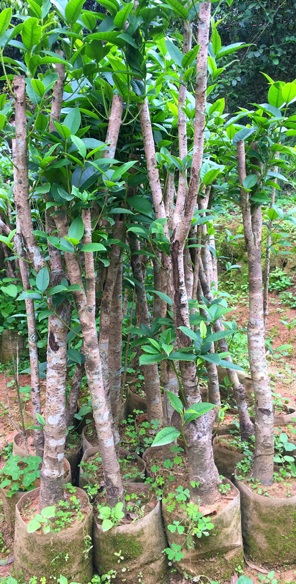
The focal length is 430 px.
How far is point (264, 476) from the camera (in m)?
1.417
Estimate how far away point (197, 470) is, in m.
1.319
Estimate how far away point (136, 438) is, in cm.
172.3
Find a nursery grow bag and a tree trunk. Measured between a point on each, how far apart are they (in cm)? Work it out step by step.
Nursery grow bag: at (121, 455), depth ≈ 160.2 cm
Tree trunk: at (256, 333), depth ≈ 143.0 cm
Difference across the image ≈ 66.2 cm
Depth difference = 160.2 - 143.0 = 17.2 cm
Total distance = sqrt(difference across the image^2 + depth difference^2) = sqrt(66.2^2 + 17.2^2) = 68.4 cm
